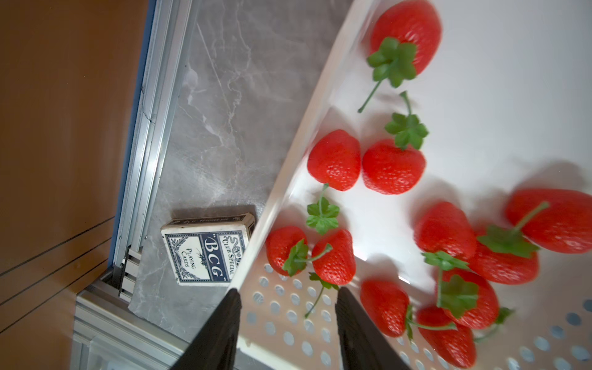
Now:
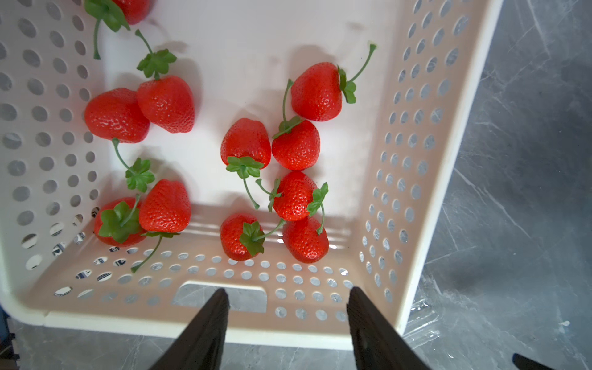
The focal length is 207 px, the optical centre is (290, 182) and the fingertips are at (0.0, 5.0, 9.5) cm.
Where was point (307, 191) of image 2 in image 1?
[495, 308]
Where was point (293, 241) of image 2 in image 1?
[449, 342]
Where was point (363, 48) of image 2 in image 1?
out of view
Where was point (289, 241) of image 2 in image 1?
[445, 339]
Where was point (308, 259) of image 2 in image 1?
[456, 362]
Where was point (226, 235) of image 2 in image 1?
[380, 302]
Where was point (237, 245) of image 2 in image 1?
[391, 321]
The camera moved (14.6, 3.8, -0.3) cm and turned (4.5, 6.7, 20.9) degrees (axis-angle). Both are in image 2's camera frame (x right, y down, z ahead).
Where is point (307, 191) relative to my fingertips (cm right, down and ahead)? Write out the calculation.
Match in image 1: (495, 308)
Lens distortion: small
With the camera's turn undone = (495, 308) rotated by (-4.5, -6.7, -20.9) degrees = (488, 243)
Shift in x = 488 - 307 = 181 px
Pixels from centre = 488 - 290 = 198 px
Depth = (focal length * move right - pixels from centre * move ahead) / shift = (207 * 14.6 - 198 * (-0.3)) / 181 = (3022.2 - (-59.4)) / 181 = 3081.6 / 181 = 17.0 cm
Right of the camera = (x - centre x) * depth / focal length = (307 - 290) * 17.0 / 207 = 1.4 cm
Down from the camera = (y - centre y) * depth / focal length = (191 - 182) * 17.0 / 207 = 0.7 cm
Offset = (right, down, depth) - fingertips = (1.4, 0.7, 17.0) - (0.0, 5.0, 9.5) = (1.4, -4.3, 7.5) cm
Between the fingers? no
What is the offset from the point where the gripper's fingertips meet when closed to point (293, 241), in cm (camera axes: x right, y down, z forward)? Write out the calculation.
Match in image 1: (449, 342)
Lens distortion: small
With the camera's turn undone = (449, 342) rotated by (-4.5, -6.7, -20.9) degrees = (466, 290)
Shift in x = 466 - 293 = 173 px
Pixels from centre = 466 - 290 = 176 px
Depth = (focal length * move right - pixels from centre * move ahead) / shift = (207 * 14.6 - 176 * (-0.3)) / 173 = (3022.2 - (-52.8)) / 173 = 3075 / 173 = 17.8 cm
Right of the camera: about 0.3 cm
Down from the camera: about 4.8 cm
Offset = (right, down, depth) - fingertips = (0.3, 4.8, 17.8) - (0.0, 5.0, 9.5) = (0.3, -0.2, 8.3) cm
Between the fingers? no
